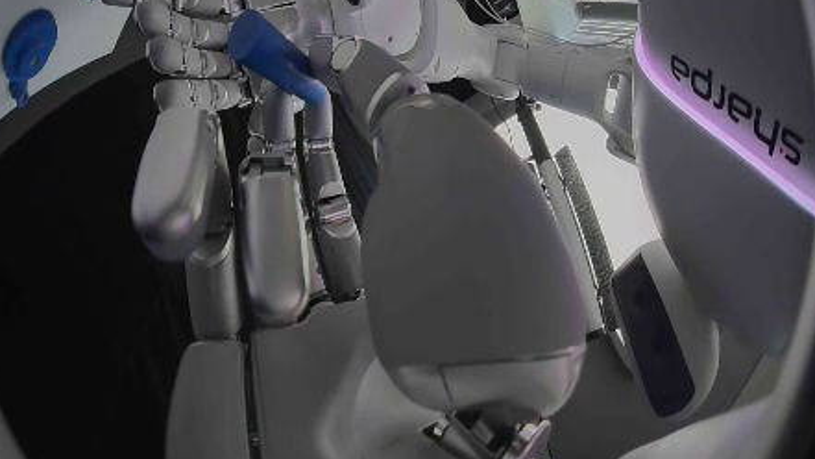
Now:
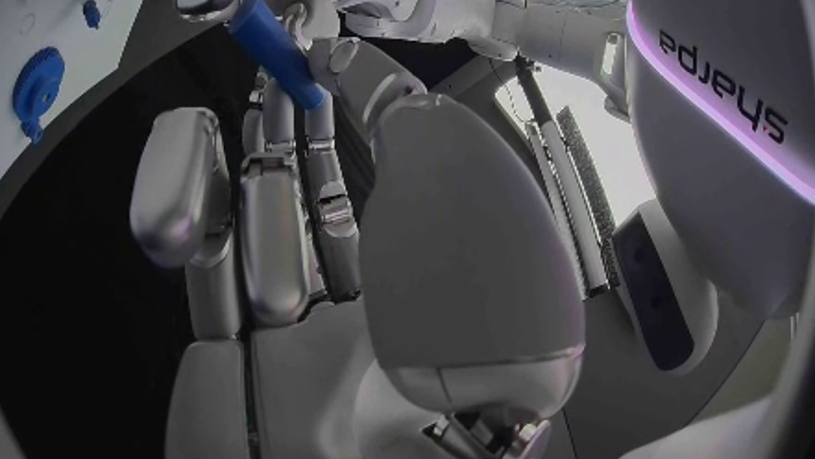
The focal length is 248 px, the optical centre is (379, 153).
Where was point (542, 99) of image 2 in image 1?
[541, 137]
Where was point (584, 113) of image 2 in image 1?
[584, 155]
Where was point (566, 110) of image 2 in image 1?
[565, 149]
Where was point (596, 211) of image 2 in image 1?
[593, 253]
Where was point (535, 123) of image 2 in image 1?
[533, 160]
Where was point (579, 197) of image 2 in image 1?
[576, 237]
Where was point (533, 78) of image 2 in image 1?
[533, 116]
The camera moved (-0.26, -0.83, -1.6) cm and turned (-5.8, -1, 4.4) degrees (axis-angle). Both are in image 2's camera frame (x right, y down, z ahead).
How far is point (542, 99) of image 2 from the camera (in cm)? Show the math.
Match in image 1: (541, 137)
Lens distortion: too large to triangulate
Estimated depth ≈ 58.2 cm
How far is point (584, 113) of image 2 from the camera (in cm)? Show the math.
Match in image 1: (584, 155)
Lens distortion: too large to triangulate
Estimated depth ≈ 51.0 cm
